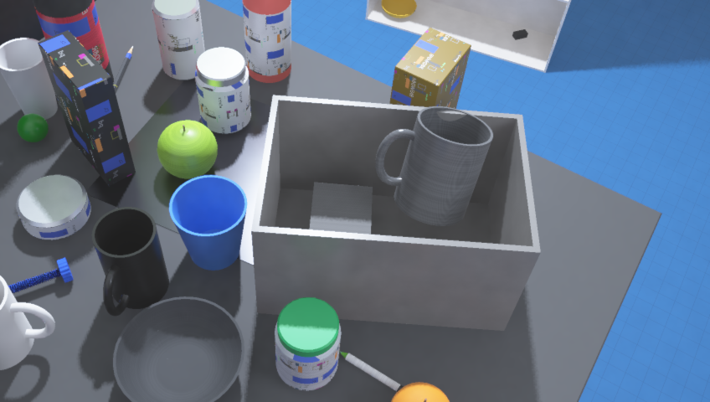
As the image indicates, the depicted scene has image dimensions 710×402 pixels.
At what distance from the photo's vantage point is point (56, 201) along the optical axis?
0.94 meters

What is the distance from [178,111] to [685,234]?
5.229ft

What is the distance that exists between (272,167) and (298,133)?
0.07 metres

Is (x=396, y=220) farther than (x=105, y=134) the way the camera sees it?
Yes

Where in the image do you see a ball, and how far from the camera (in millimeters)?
(33, 127), 1012 millimeters

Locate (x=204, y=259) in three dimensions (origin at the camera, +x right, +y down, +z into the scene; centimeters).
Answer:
(-18.2, 7.1, 90.3)

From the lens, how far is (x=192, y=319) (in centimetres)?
86.8

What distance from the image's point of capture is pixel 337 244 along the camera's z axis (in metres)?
0.78

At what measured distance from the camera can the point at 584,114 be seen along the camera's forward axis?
2394 millimetres

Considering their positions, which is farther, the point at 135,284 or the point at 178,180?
the point at 178,180

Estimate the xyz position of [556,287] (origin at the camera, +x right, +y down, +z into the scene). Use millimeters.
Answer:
(257, 111, 949)

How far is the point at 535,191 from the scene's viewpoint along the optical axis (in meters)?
1.05

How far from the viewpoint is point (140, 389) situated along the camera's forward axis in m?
0.81

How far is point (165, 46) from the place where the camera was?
3.554ft

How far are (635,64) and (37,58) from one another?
209.6 centimetres

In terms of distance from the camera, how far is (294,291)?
2.799 ft

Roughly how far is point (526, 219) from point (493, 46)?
185.7 cm

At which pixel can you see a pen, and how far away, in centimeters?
[372,371], 85.3 centimeters

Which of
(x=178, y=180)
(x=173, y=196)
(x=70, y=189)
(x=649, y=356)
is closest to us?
(x=173, y=196)
